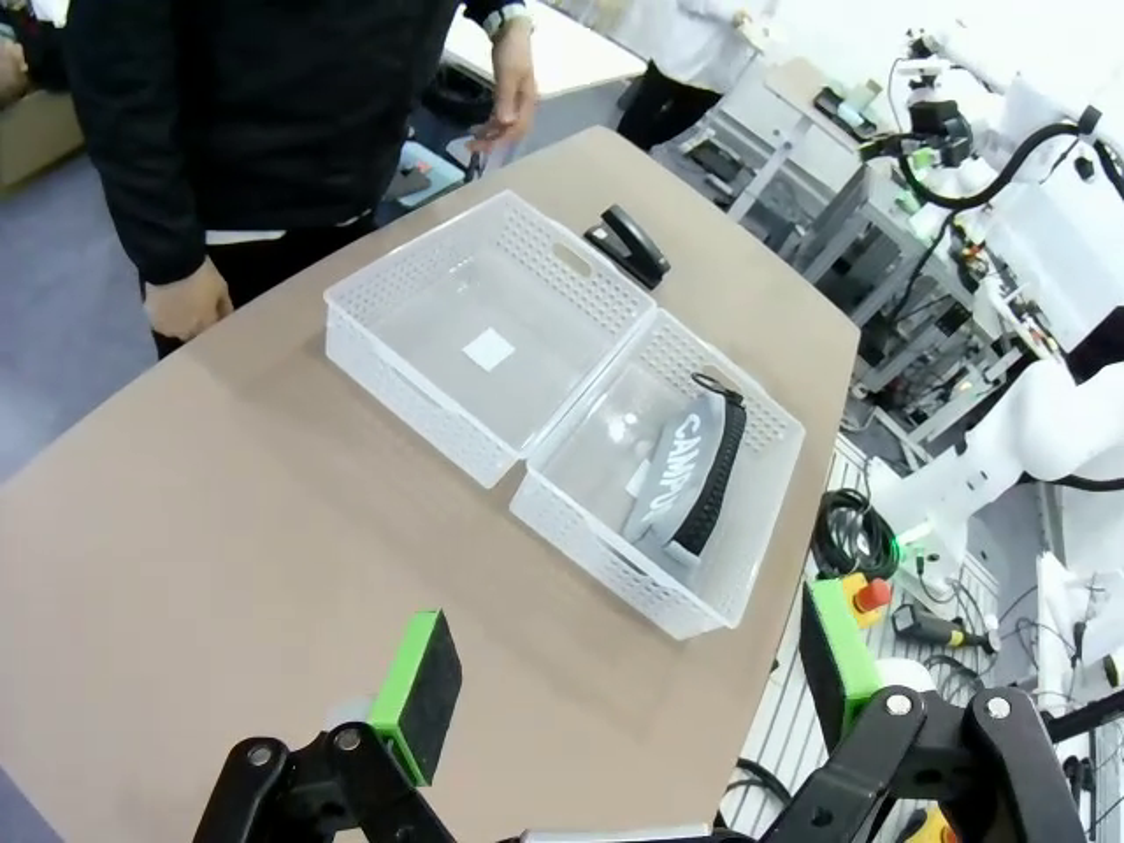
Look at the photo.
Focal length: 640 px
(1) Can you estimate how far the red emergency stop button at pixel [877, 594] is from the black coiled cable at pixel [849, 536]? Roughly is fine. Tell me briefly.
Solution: Around 169 mm.
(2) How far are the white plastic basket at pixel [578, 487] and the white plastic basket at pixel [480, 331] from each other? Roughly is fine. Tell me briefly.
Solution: roughly 190 mm
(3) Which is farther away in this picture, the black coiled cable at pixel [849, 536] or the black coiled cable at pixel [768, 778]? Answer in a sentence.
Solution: The black coiled cable at pixel [849, 536] is further away.
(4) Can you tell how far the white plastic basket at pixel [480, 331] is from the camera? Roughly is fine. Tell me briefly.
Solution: Approximately 638 mm.
